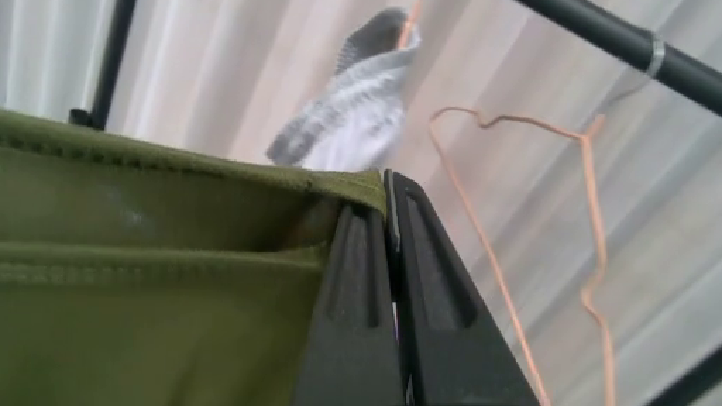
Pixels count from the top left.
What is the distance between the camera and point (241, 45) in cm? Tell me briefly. Looks like 116.7 centimeters.
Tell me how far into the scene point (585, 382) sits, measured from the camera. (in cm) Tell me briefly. 109.8 centimeters or so.
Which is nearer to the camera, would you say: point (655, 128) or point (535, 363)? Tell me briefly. Point (655, 128) is closer to the camera.
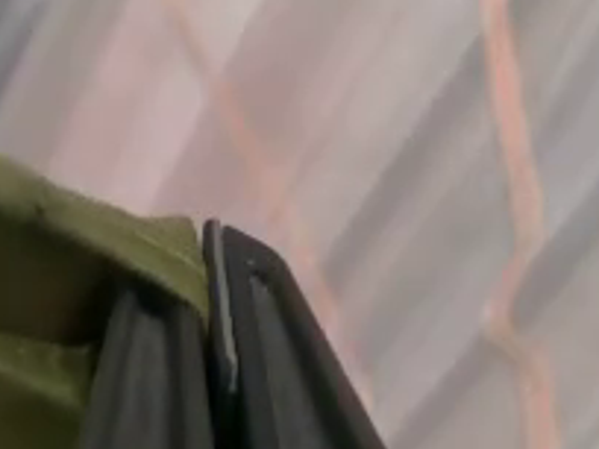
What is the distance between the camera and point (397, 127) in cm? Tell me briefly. Looks like 103.3 centimeters.
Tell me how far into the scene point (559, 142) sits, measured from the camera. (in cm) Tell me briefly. 101.4 centimeters or so.
